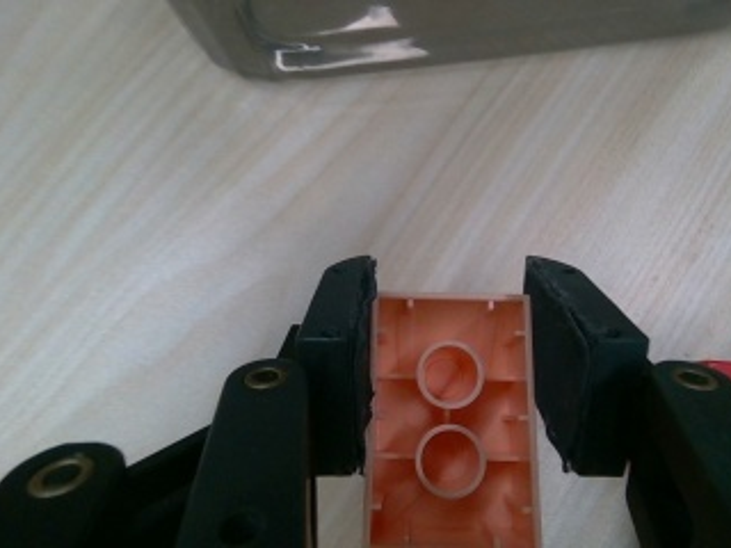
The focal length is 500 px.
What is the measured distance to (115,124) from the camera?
161 millimetres

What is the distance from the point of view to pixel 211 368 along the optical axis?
140 millimetres

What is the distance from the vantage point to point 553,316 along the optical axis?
0.09 m

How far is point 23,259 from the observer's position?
151 millimetres

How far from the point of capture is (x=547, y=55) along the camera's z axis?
15.9 cm

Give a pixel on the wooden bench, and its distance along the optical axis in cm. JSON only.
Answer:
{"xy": [129, 195], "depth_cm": 15.5}

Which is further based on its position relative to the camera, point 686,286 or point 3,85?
point 3,85

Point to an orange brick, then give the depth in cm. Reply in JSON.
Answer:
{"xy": [451, 421], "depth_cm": 8.4}

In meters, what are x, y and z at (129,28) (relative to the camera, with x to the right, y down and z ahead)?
(-0.078, -0.081, 0.170)

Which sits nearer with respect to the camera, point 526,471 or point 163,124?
point 526,471

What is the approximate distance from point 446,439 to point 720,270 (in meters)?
0.11

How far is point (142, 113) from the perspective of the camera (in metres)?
0.16

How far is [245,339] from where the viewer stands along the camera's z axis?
0.464 ft

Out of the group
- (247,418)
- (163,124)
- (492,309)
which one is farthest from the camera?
(163,124)

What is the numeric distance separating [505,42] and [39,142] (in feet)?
0.49

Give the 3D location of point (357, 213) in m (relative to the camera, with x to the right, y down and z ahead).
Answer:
(-0.002, -0.018, 0.149)

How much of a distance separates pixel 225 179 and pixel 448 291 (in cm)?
7.5

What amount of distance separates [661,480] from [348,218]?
0.10 meters

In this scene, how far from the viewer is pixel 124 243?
0.15 meters
